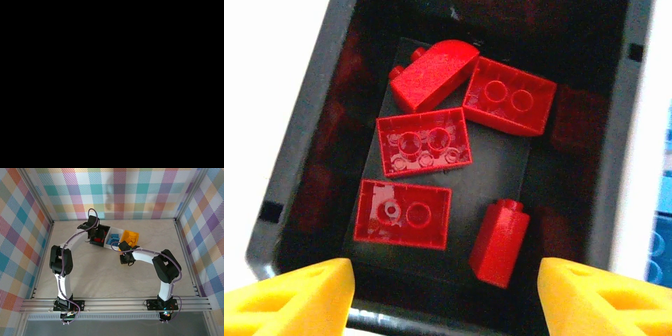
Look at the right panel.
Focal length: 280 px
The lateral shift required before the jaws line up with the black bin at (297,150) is 52 millimetres to the left.
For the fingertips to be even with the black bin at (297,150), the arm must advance 20 millimetres.
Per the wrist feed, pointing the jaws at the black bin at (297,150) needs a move up.
